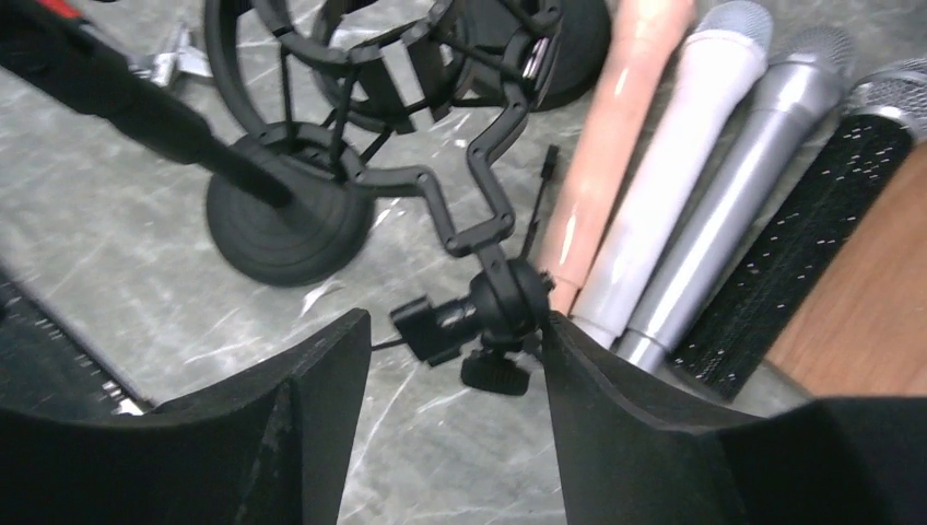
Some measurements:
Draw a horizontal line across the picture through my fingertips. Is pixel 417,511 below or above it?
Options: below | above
below
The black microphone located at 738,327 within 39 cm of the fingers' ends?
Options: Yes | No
Yes
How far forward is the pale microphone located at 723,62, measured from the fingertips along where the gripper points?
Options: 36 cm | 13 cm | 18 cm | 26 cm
18 cm
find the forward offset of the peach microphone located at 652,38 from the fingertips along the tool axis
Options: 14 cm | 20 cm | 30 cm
20 cm
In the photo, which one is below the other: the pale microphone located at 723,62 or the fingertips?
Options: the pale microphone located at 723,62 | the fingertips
the fingertips
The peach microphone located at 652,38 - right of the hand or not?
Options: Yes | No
Yes
